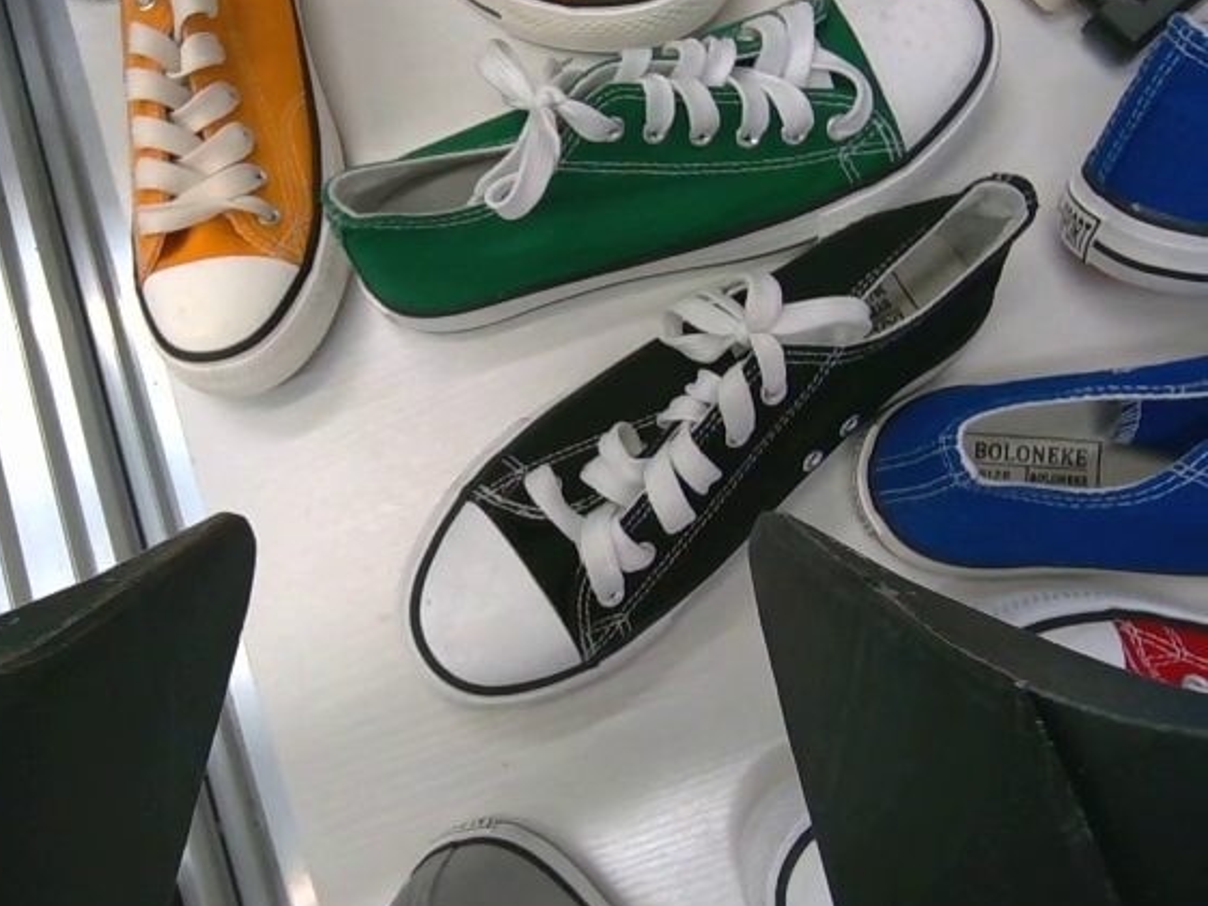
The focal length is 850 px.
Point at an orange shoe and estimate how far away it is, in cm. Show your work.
Location: (244, 270)
Endpoints: (134, 152), (334, 141)
Size in pixels = √((334 − 134)² + (152 − 141)²) = 200 px
True size ≈ 7.7 cm
Distance = focal length × true size / size in pixels = 850 × 7.7 / 200 = 32.7 cm
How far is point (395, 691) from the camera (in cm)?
32.5
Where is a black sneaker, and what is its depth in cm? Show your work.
Location: (588, 528)
Endpoints: (425, 659), (1019, 179)
Size in pixels = √((1019 − 425)² + (659 − 179)²) = 764 px
True size ≈ 24.4 cm
Distance = focal length × true size / size in pixels = 850 × 24.4 / 764 = 27.1 cm
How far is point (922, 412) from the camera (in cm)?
27.3
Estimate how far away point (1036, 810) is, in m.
0.070
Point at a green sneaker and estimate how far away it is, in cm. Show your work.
Location: (731, 145)
Endpoints: (335, 223), (995, 57)
Size in pixels = √((995 − 335)² + (223 − 57)²) = 681 px
True size ≈ 24.8 cm
Distance = focal length × true size / size in pixels = 850 × 24.8 / 681 = 31.0 cm
